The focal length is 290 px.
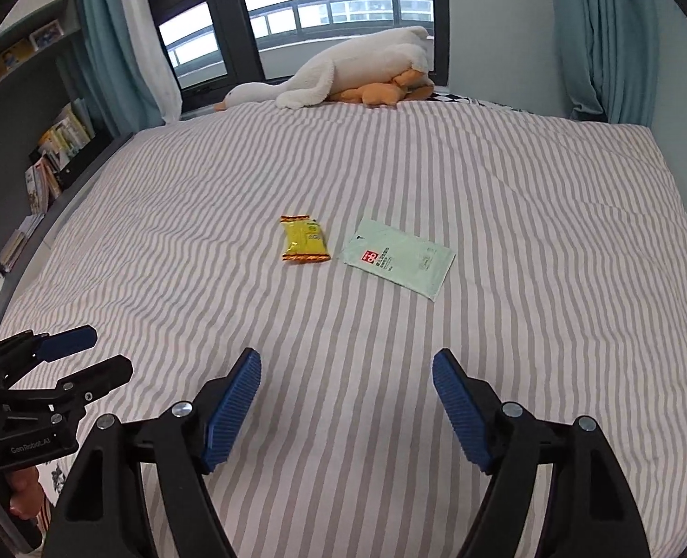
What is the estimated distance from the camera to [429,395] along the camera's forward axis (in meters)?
0.286

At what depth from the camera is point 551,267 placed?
1.119 ft

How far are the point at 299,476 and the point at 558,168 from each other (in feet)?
2.244

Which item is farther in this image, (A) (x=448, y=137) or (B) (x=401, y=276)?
(A) (x=448, y=137)

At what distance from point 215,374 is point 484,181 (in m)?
0.527

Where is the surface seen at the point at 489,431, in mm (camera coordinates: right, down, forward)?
(43, 45, 68)

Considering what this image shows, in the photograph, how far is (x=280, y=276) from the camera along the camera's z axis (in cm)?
39.5

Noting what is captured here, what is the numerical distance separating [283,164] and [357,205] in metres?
0.223

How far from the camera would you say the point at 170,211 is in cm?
54.3

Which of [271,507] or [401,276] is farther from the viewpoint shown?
[401,276]

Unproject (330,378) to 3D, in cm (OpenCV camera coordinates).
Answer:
(-1.6, 11.4, 31.4)

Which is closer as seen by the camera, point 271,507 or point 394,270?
point 271,507

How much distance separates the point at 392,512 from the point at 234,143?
786mm

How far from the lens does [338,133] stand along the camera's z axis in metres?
0.589

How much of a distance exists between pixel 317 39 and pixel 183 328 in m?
1.119

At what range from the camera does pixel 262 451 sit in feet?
0.845

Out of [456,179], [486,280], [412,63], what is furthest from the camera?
[412,63]

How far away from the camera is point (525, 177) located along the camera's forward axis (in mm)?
443

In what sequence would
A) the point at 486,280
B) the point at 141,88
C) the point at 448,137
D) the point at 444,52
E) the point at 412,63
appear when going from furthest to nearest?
the point at 141,88 > the point at 444,52 > the point at 412,63 > the point at 448,137 > the point at 486,280

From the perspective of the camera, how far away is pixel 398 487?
218 millimetres

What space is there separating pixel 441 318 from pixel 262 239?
0.293 metres

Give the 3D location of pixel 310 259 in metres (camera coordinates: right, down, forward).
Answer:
(-0.046, -0.027, 0.394)

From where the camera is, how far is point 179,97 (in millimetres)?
886
